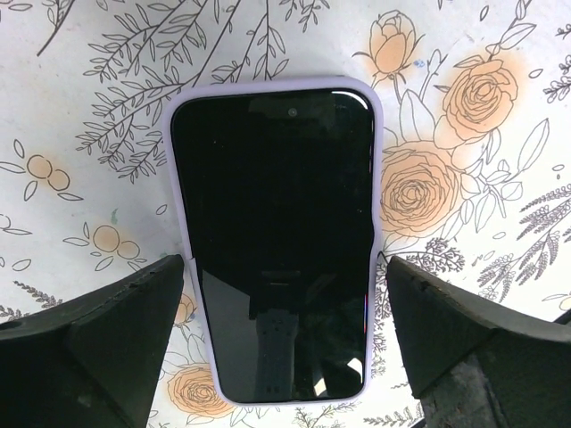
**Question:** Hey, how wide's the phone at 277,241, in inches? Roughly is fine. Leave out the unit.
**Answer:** 3

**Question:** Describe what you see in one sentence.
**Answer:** A phone with a dark, glossy screen and a pale lilac case lies face up between two black gripper fingers on a white surface printed with orange flowers and leafy sprigs.

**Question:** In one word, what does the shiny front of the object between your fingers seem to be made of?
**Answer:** Glass

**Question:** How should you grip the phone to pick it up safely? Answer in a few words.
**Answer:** Gently, by its long side edges.

